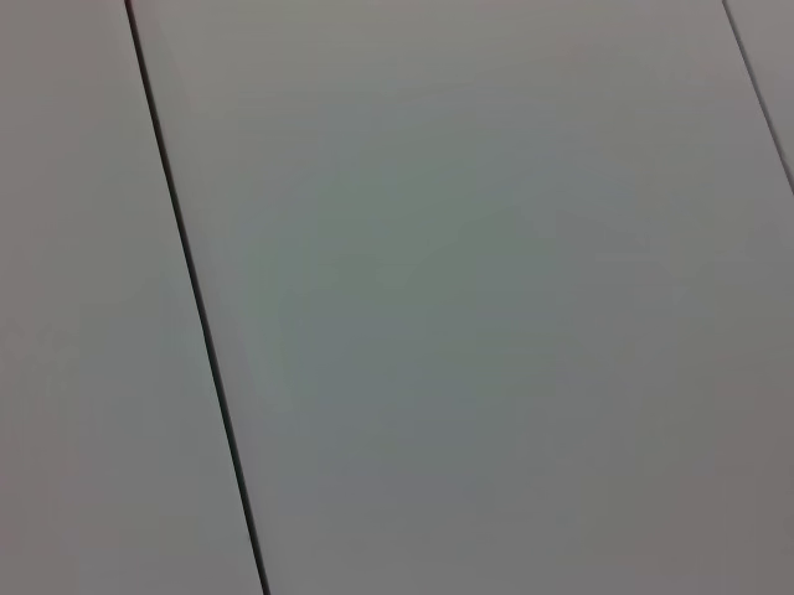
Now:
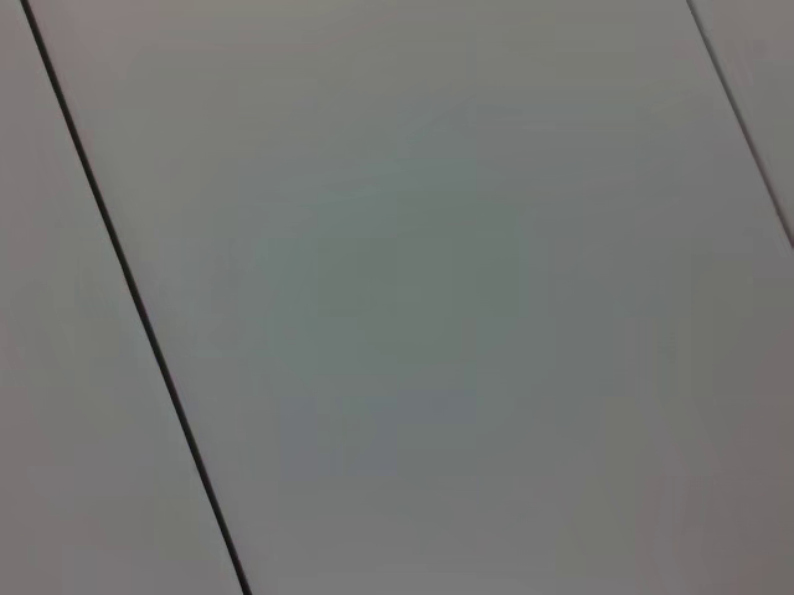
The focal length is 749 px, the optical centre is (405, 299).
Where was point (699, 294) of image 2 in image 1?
[765, 417]
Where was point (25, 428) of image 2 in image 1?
[93, 483]
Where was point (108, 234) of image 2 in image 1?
[195, 301]
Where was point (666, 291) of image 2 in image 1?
[732, 411]
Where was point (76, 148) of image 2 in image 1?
[176, 217]
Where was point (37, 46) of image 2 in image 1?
[152, 119]
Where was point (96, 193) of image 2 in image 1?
[188, 261]
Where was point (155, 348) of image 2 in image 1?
[225, 417]
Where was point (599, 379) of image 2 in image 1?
[658, 495]
